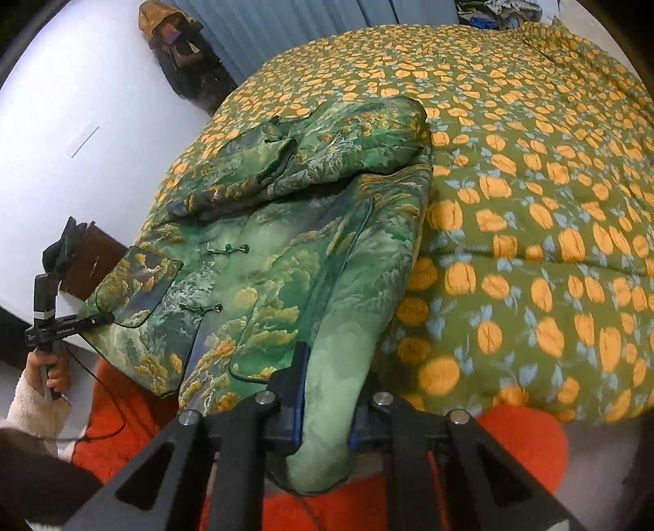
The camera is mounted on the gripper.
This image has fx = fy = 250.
Input: Which is closer: the spot at (297,176), the spot at (485,300)?
Output: the spot at (485,300)
Input: How far are the spot at (499,134) and the spot at (297,176) from each other?
Output: 36.8 cm
Input: Looking at this photo, is the spot at (397,407) or the spot at (527,219) farther from where the picture was taken?
Output: the spot at (527,219)
